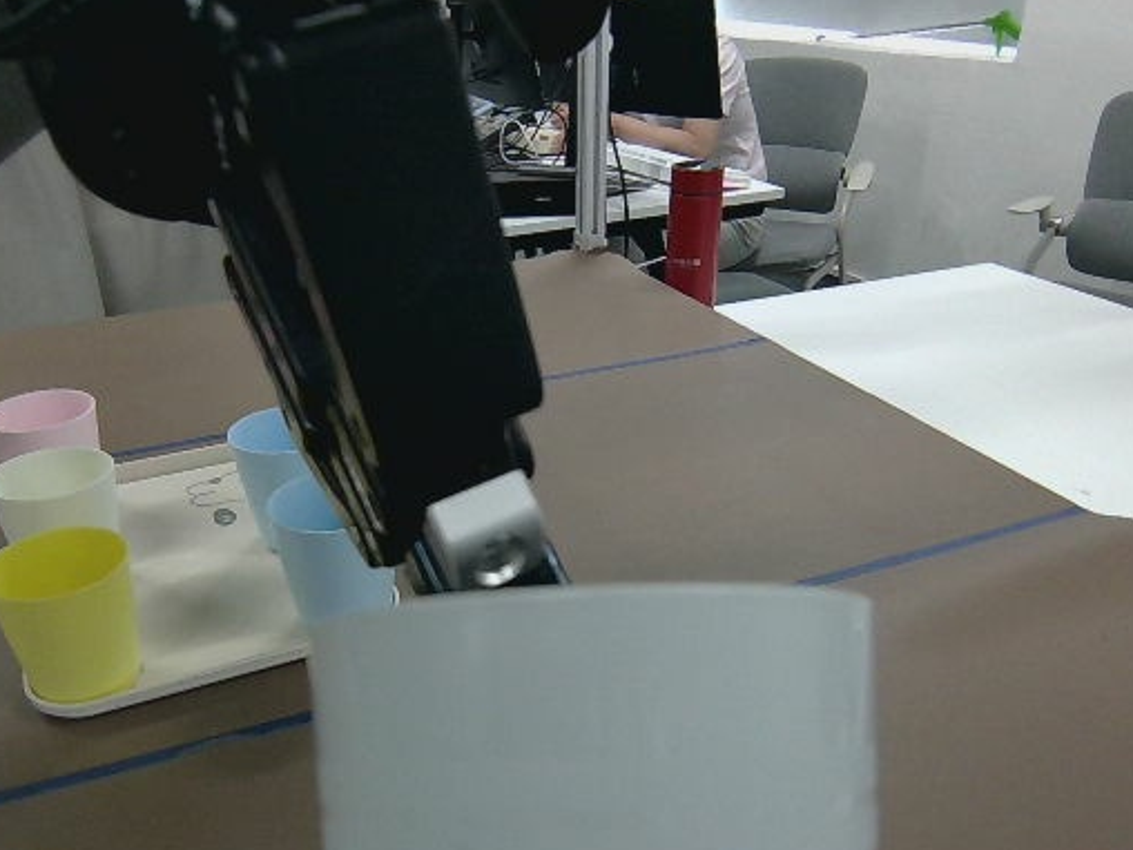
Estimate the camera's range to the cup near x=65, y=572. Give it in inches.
23.2 in
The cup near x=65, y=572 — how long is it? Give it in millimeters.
96 mm
